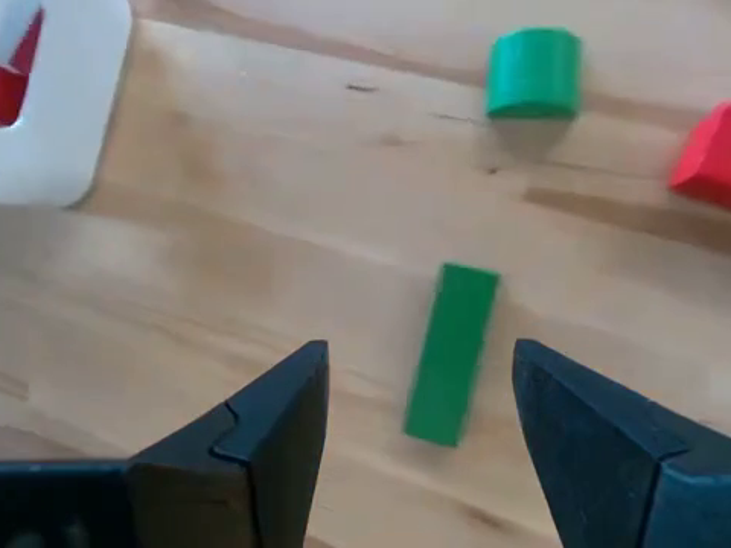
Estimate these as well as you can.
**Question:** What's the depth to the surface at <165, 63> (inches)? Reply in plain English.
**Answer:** 10.3 in, roughly.

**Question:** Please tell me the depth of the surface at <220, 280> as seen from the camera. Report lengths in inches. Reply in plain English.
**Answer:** 9.9 in, roughly.

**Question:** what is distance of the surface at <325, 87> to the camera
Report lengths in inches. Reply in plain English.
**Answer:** Somewhere near 9.4 in.

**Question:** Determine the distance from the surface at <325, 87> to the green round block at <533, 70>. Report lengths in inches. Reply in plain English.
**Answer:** I'd say 3.8 in.

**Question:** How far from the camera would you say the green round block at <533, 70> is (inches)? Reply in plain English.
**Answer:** Somewhere near 7.7 in.

